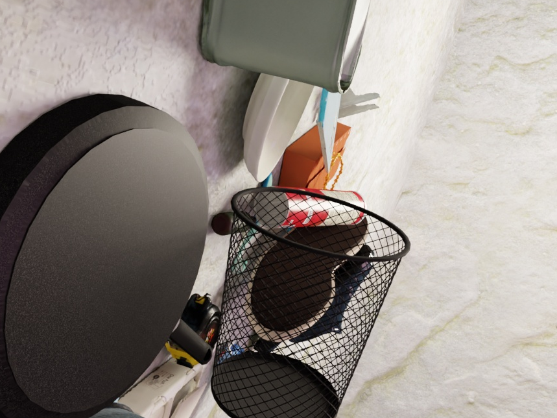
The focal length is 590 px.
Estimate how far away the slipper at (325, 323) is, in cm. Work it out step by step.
Edge pixels: (258, 351), (371, 250)
True span across the view ≈ 24.4 cm
Span in the image = sqrt((371 - 258)^2 + (351 - 250)^2) = 152 px
Depth = focal length * true span / span in the image = 590 * 24.4 / 152 = 94.7 cm
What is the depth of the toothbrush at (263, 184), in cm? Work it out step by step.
Edge pixels: (270, 172), (235, 273)
True span across the view ≈ 13.5 cm
Span in the image = sqrt((270 - 235)^2 + (273 - 172)^2) = 107 px
Depth = focal length * true span / span in the image = 590 * 13.5 / 107 = 74.4 cm
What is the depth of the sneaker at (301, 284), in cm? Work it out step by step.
Edge pixels: (257, 324), (366, 221)
True span across the view ≈ 21.7 cm
Span in the image = sqrt((366 - 257)^2 + (324 - 221)^2) = 150 px
Depth = focal length * true span / span in the image = 590 * 21.7 / 150 = 85.4 cm
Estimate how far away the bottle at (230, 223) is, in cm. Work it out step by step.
Edge pixels: (210, 225), (246, 225)
True span across the view ≈ 4.2 cm
Span in the image = 246 - 210 = 36 px
Depth = focal length * true span / span in the image = 590 * 4.2 / 36 = 68.8 cm
